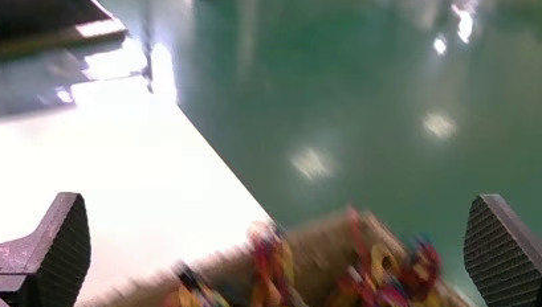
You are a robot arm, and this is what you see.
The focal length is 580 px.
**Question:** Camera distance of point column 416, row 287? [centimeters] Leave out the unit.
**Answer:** 41.2

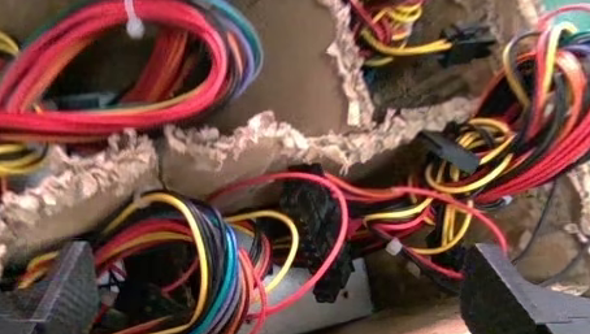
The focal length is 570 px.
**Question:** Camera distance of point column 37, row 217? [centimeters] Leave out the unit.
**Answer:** 14.5

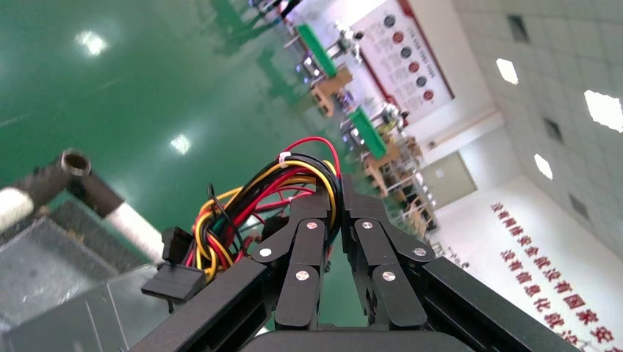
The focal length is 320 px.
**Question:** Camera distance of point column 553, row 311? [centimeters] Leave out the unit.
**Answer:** 446.5

